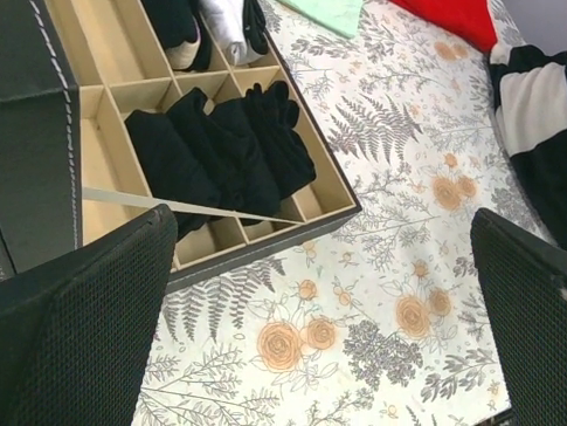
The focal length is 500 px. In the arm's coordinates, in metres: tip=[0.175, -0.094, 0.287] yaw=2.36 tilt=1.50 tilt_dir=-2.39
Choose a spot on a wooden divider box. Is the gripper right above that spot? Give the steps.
Wooden divider box: at (39, 54)
Going straight down, the gripper lands at: (144, 383)
Error right in the picture ≈ -0.083 m
Error up in the picture ≈ 0.017 m
Picture right, in the arm's axes = (cos(yaw), sin(yaw)) = (cos(2.36), sin(2.36)) = (-0.710, 0.704)
Picture up, in the arm's axes = (-sin(yaw), cos(yaw)) = (-0.704, -0.710)
Move = error right × picture right + error up × picture up = -0.083 × (-0.710, 0.704) + 0.017 × (-0.704, -0.710) = (0.047, -0.071) m
Target = tip + move = (0.175, -0.094) + (0.047, -0.071) = (0.222, -0.165) m
Distance to move = √(0.047² + (-0.071)²) = 0.085 m
Lined up (within 0.02 m)? 0.085 ≥ 0.02, so no
